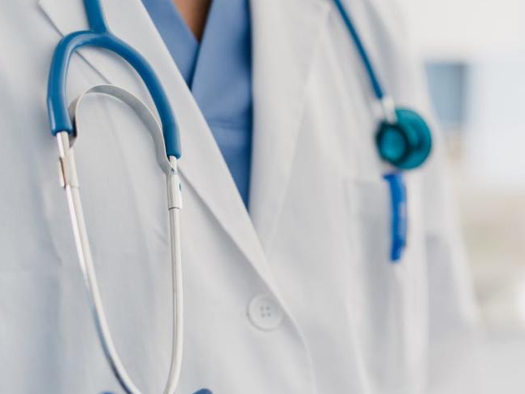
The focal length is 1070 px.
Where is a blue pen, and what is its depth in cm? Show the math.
Pixel: (397, 214)
Opposite edges: (397, 170), (398, 260)
Span in pixels = √((398 − 397)² + (260 − 170)²) = 90 px
Physical span ≈ 6.3 cm
Depth = focal length × physical span / span in pixels = 1070 × 6.3 / 90 = 74.9 cm
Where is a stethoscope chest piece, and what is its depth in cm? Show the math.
Pixel: (404, 140)
Opposite edges: (404, 107), (404, 169)
Span in pixels = 169 − 107 = 62 px
Physical span ≈ 4.4 cm
Depth = focal length × physical span / span in pixels = 1070 × 4.4 / 62 = 75.9 cm
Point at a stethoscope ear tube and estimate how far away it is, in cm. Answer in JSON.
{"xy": [91, 279], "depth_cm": 56.4}
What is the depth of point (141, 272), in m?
0.62
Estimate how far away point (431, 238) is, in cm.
84.4
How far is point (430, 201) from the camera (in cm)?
83.8
